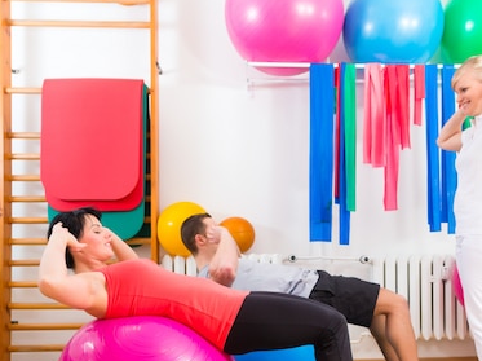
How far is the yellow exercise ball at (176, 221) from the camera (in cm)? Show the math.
Edge pixels: (182, 201), (182, 256)
True size ≈ 32.3 cm
Size in the image = 256 - 201 = 55 px
Focal length ≈ 590 px
Depth = focal length · true size / size in the image = 590 · 32.3 / 55 = 346.5 cm
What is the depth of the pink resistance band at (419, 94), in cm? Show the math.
Edge pixels: (419, 64), (418, 125)
True size ≈ 35.3 cm
Size in the image = √((419 - 418)² + (125 - 64)²) = 61 px
Depth = focal length · true size / size in the image = 590 · 35.3 / 61 = 341.4 cm
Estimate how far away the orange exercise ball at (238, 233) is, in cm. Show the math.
Edge pixels: (226, 217), (250, 249)
True size ≈ 23.4 cm
Size in the image = √((250 - 226)² + (249 - 217)²) = 40 px
Depth = focal length · true size / size in the image = 590 · 23.4 / 40 = 345.1 cm
